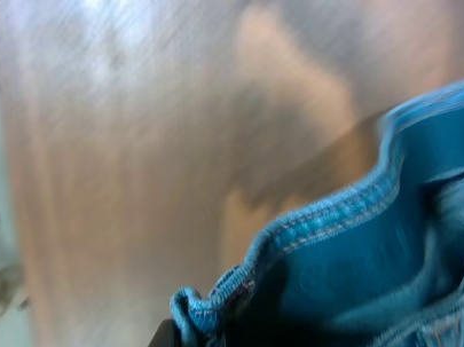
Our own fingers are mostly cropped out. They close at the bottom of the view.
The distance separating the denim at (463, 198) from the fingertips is 15.2 centimetres.
